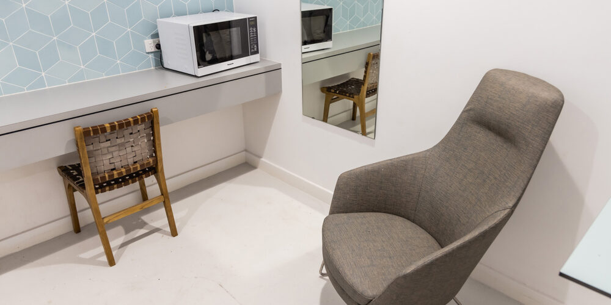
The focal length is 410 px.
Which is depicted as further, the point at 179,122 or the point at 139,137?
the point at 179,122

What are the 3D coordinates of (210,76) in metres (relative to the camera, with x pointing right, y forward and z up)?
(-0.55, 2.42, 0.44)

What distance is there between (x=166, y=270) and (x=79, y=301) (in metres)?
0.41

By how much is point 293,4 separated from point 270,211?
129cm

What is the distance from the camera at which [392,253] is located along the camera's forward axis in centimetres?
163

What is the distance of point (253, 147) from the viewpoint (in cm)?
323

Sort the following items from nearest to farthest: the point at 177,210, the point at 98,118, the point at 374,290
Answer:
1. the point at 374,290
2. the point at 98,118
3. the point at 177,210

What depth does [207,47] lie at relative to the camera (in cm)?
238

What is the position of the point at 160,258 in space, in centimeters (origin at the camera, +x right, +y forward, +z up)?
(-78, 225, -58)

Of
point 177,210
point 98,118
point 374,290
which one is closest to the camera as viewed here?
point 374,290

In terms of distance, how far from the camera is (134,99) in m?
2.10

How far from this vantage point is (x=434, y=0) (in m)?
1.84

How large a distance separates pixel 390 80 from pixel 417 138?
334 millimetres

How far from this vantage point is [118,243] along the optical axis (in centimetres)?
238

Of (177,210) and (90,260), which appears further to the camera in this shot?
(177,210)

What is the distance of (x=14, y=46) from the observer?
2.08 metres

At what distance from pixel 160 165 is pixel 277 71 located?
3.18ft

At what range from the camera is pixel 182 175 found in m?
2.95

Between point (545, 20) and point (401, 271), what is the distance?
1083mm

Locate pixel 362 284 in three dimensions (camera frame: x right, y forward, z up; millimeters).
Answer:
(200, 1469, -469)

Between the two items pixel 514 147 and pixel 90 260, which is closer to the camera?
pixel 514 147

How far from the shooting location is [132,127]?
2037 millimetres

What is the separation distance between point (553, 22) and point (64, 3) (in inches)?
90.1
